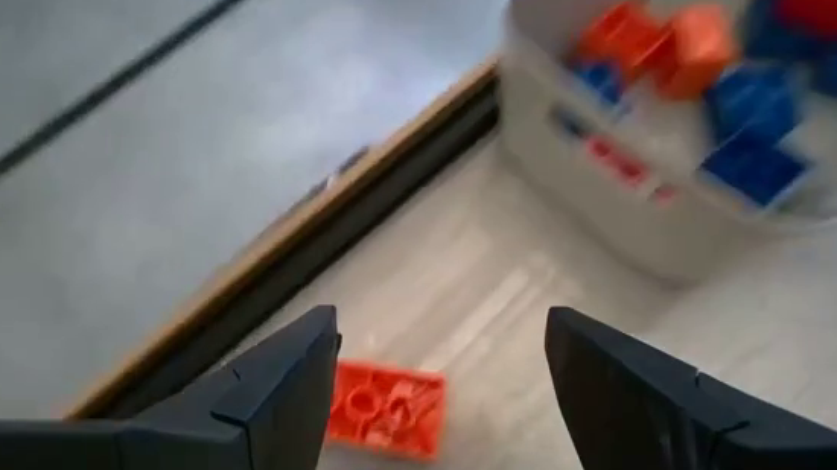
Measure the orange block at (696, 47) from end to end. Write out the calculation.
Real size ≈ 4.3 cm
Opposite edges: (696, 6), (696, 96)
Apparent size = 96 - 6 = 90 px
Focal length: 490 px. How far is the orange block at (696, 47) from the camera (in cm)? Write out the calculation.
Depth = focal length * real size / apparent size = 490 * 4.3 / 90 = 23.4 cm
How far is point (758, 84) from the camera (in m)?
0.232
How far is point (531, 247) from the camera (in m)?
0.239
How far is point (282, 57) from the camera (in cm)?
138.6
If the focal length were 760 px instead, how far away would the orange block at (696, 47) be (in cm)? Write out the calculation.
Depth = focal length * real size / apparent size = 760 * 4.3 / 90 = 36.3 cm
